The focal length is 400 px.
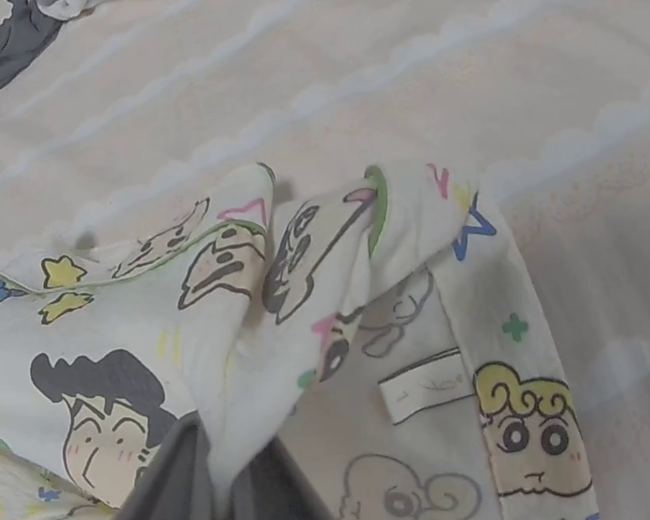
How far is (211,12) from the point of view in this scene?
231 mm

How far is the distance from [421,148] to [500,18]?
0.282 feet

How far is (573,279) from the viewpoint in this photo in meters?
0.137

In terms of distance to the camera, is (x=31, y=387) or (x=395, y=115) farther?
(x=395, y=115)

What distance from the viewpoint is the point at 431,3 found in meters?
0.190

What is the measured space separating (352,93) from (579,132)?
0.100 metres

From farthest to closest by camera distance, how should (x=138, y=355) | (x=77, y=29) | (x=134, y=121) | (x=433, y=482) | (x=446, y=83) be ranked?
1. (x=77, y=29)
2. (x=134, y=121)
3. (x=446, y=83)
4. (x=433, y=482)
5. (x=138, y=355)

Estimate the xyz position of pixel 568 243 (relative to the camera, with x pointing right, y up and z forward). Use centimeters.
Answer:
(8.7, 0.4, 14.1)

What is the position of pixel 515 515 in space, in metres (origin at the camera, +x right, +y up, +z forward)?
(0.063, -0.079, 0.118)

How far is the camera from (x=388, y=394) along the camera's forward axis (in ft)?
0.457

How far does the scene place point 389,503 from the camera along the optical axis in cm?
12.8

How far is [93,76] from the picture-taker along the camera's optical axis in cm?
24.6

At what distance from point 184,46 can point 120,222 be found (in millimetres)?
126

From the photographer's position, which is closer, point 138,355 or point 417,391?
point 138,355

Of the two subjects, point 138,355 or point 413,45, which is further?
point 413,45

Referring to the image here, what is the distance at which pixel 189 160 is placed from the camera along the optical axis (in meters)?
0.196

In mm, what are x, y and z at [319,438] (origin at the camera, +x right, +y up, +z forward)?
(0, -62, 139)

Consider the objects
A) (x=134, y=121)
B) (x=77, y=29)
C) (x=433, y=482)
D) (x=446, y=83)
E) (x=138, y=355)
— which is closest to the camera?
(x=138, y=355)

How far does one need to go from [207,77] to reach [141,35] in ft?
0.305

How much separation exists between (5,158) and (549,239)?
0.350 meters

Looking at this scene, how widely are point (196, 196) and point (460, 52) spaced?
0.474 ft

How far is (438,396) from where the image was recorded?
136 mm

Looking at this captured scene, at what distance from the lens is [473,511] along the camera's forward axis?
0.398 ft
